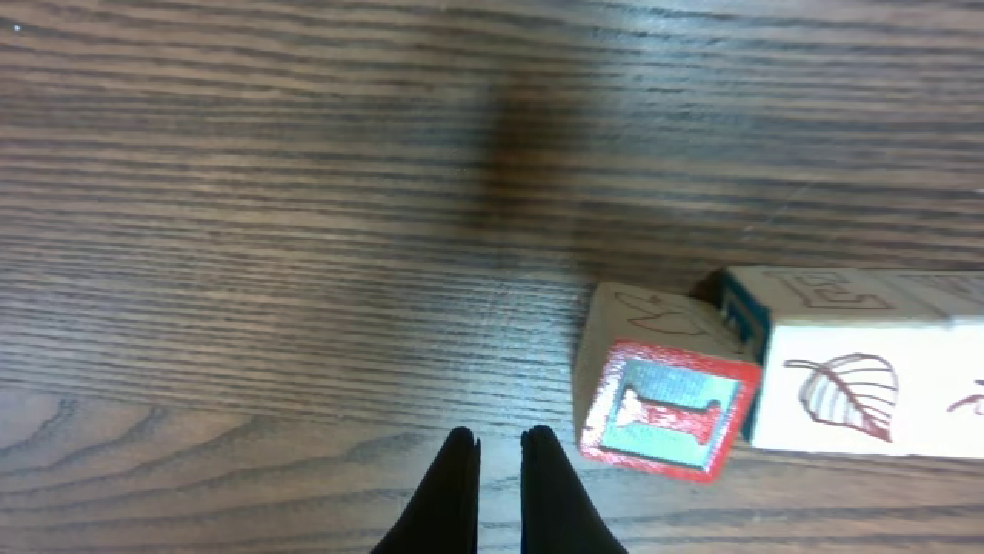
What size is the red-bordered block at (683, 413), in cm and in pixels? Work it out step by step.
True size ≈ 2.8 cm
Endpoints: (595, 394), (740, 425)
Apparent size = √((740 - 595)² + (425 - 394)²) = 148 px
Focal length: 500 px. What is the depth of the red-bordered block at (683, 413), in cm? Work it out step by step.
Distance = focal length · true size / apparent size = 500 · 2.8 / 148 = 9.5 cm
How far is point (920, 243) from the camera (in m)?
0.111
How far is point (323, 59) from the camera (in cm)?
11.1
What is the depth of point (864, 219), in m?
0.110
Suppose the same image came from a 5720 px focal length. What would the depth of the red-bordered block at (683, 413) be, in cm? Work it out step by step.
Distance = focal length · true size / apparent size = 5720 · 2.8 / 148 = 108.2 cm
